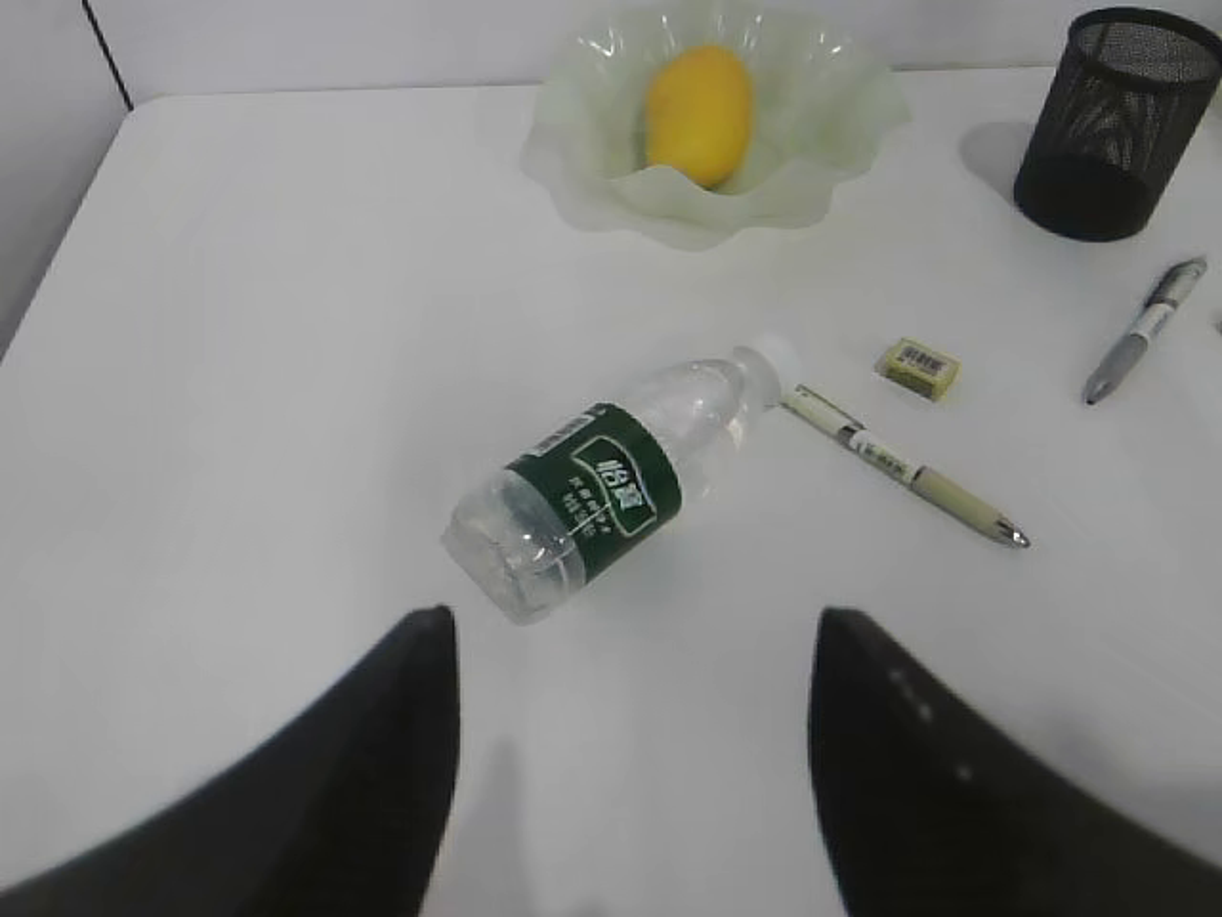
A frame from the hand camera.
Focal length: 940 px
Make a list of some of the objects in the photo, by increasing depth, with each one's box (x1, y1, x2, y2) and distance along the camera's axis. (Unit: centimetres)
- plastic water bottle: [443, 336, 800, 623], 35.9 cm
- gray pen: [783, 386, 1031, 548], 46.1 cm
- small yellow box: [878, 338, 960, 401], 46.5 cm
- black mesh pen holder: [1014, 8, 1222, 241], 48.0 cm
- gray pen: [1083, 258, 1207, 405], 51.2 cm
- yellow lemon: [645, 46, 752, 187], 53.9 cm
- translucent green bowl: [523, 0, 909, 250], 59.2 cm

